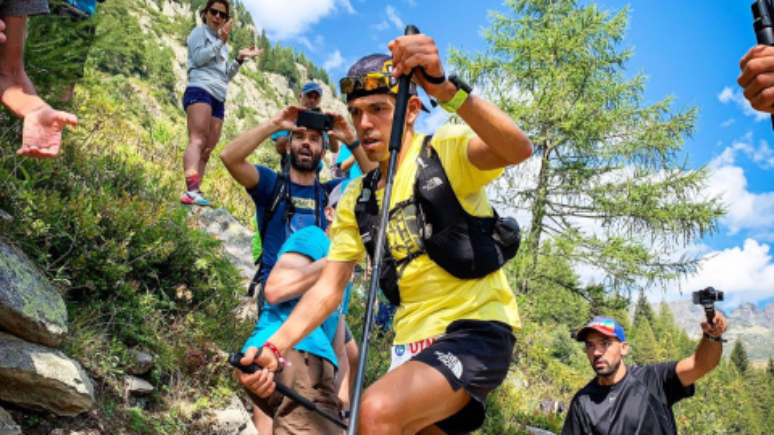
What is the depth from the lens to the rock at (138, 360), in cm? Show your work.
Opposite edges: (126, 365), (154, 365)
Actual size parallel to the image plane ≈ 22.0 cm
Size in the image = 154 - 126 = 28 px
Focal length ≈ 580 px
Distance from the camera = focal length * actual size / size in the image = 580 * 22.0 / 28 = 455.7 cm
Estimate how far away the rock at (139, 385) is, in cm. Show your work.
Opposite edges: (123, 378), (154, 390)
Actual size parallel to the image plane ≈ 25.3 cm
Size in the image = sqrt((154 - 123)^2 + (390 - 378)^2) = 33 px
Distance from the camera = focal length * actual size / size in the image = 580 * 25.3 / 33 = 444.7 cm
